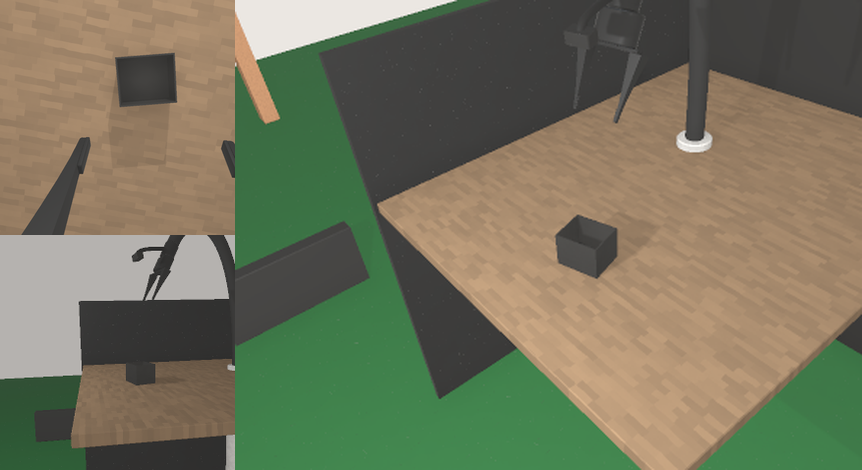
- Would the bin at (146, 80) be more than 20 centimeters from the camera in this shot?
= yes
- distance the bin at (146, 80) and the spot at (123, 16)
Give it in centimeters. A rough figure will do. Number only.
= 12
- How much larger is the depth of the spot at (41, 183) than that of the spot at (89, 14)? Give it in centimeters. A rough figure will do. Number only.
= 6
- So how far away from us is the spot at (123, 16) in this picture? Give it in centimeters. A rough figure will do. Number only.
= 42
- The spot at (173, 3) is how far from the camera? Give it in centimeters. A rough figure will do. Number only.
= 41
